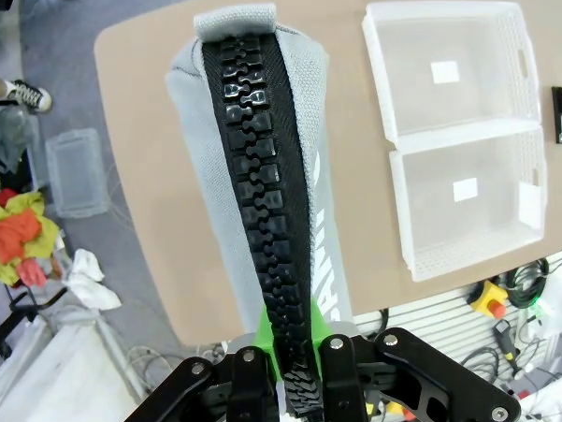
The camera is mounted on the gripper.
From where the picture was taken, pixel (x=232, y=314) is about 59.6 cm away.
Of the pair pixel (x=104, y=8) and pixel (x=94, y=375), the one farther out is pixel (x=94, y=375).
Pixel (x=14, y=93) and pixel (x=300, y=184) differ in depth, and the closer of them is pixel (x=300, y=184).
